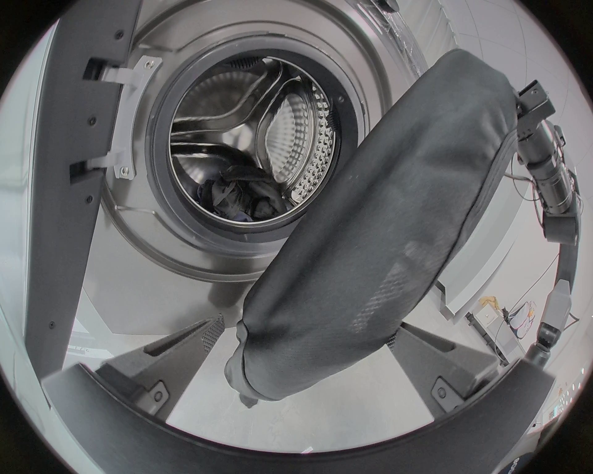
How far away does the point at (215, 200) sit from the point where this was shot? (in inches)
Approx. 12.8 in
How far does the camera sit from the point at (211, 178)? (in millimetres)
Approx. 407 mm
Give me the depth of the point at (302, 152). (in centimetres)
Approx. 50.6 cm
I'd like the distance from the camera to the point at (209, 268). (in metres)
Approx. 0.248 m
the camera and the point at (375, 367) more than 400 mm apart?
Yes
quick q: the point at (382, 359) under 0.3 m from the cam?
No
